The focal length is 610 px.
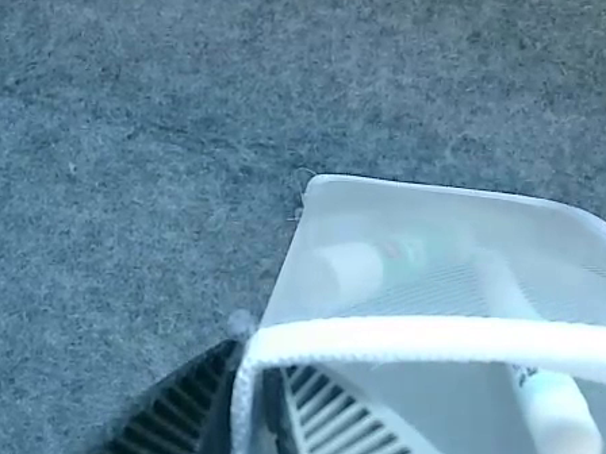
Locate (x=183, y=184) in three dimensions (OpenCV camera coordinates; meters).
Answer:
(-0.056, -0.020, 0.287)

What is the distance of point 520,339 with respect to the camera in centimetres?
11.2

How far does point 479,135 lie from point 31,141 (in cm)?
21.2

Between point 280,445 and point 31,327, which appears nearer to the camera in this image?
point 280,445

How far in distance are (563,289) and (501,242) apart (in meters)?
0.032

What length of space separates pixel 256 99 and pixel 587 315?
0.574 feet

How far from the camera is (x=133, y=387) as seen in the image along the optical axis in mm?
270

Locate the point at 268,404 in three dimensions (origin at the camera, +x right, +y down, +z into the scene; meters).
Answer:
(-0.007, 0.035, 0.117)

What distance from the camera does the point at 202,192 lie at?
0.941ft

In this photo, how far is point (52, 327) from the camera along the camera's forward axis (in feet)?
0.895

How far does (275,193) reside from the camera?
0.289m

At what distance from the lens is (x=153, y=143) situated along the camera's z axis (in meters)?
0.290

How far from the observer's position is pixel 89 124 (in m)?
0.290

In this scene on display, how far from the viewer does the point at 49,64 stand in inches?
11.56

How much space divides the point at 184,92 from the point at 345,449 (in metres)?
0.233

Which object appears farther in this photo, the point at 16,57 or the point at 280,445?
the point at 16,57

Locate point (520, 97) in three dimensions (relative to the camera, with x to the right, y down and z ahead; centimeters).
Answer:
(10.3, -6.1, 30.1)

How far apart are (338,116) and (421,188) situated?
5.2cm

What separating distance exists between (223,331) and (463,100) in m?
0.158

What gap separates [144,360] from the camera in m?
0.272
